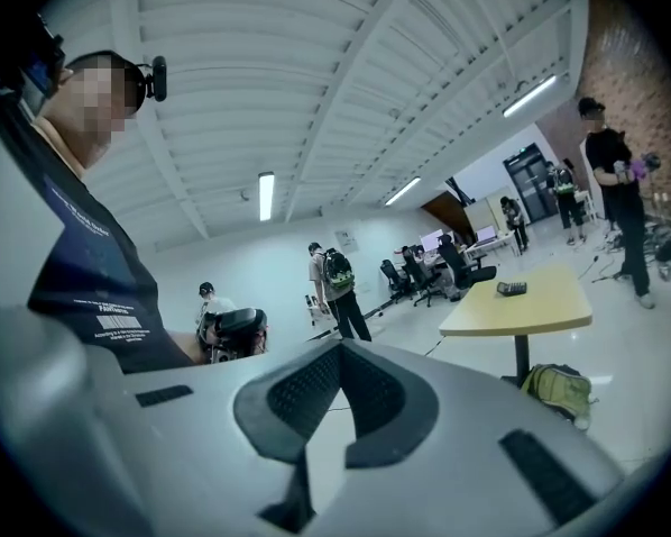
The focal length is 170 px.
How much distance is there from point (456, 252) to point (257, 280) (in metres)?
3.54

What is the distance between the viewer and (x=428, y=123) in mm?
1812

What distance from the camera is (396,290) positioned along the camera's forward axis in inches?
161.71

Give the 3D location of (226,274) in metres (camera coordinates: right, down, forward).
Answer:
(-2.143, 0.134, 3.017)

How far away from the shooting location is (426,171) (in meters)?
3.44

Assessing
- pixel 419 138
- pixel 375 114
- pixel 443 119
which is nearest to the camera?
pixel 375 114

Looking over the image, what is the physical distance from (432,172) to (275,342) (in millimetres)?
5443

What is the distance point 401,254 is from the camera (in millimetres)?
3140

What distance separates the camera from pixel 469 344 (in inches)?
54.27

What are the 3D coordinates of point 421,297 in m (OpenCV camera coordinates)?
(1.879, 0.639, 3.476)

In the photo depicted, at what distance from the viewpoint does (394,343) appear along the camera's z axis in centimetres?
219.7

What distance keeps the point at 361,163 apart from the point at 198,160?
2603mm

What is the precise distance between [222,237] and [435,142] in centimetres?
477.4

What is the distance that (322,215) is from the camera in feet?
13.47

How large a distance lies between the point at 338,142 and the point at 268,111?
1.11 m

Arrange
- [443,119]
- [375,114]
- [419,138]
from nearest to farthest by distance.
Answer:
[375,114] < [443,119] < [419,138]

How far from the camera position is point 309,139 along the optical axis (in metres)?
1.81

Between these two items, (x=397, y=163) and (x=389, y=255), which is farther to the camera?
(x=389, y=255)

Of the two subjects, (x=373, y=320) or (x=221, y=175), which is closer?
(x=221, y=175)

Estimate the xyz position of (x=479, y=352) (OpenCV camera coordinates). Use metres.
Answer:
(1.316, 0.783, 1.196)

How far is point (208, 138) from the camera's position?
130.3 centimetres

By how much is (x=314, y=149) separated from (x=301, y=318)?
2.98 meters

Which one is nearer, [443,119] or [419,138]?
[443,119]
